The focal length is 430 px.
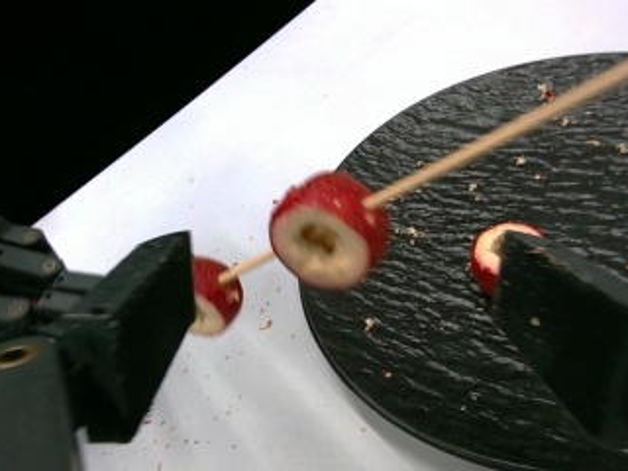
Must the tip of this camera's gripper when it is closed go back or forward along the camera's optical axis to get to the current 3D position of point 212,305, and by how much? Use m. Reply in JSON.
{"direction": "forward", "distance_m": 0.020}

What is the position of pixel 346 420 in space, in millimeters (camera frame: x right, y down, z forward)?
(13, 76, 174)

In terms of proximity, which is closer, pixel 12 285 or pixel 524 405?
pixel 524 405

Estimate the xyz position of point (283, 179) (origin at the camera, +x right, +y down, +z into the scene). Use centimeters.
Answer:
(-2.2, -4.0, 30.9)

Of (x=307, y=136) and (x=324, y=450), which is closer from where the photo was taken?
(x=324, y=450)

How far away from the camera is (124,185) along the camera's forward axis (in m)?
0.430

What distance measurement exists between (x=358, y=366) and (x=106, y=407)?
112 millimetres

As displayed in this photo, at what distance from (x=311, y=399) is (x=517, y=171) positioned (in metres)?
0.144

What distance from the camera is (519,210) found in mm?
192

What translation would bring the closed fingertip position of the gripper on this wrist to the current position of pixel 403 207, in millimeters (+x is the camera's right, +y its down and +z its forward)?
(38, -21, 110)

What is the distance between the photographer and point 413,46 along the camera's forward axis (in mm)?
355

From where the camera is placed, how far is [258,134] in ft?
1.221

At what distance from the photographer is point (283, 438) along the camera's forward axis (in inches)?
7.11

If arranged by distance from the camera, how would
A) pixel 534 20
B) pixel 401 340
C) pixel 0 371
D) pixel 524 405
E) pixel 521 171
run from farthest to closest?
1. pixel 534 20
2. pixel 521 171
3. pixel 401 340
4. pixel 524 405
5. pixel 0 371

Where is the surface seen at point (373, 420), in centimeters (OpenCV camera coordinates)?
(2.4, 7.4, 16.9)

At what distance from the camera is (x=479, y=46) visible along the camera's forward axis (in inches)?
12.24

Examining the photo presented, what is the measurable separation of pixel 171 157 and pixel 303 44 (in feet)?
0.626

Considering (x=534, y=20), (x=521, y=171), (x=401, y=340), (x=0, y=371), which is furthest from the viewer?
(x=534, y=20)

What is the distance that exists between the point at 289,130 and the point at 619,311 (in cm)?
31.1

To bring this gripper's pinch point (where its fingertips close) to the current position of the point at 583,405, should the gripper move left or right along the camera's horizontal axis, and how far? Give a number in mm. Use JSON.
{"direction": "right", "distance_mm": 37}

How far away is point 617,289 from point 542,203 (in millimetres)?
134

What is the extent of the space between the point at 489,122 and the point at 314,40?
0.939 feet

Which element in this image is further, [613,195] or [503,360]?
[613,195]

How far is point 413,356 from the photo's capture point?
162mm

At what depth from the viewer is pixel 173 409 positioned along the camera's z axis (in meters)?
0.216

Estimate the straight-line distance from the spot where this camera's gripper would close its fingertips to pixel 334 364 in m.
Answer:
0.071

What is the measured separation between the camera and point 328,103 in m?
0.354
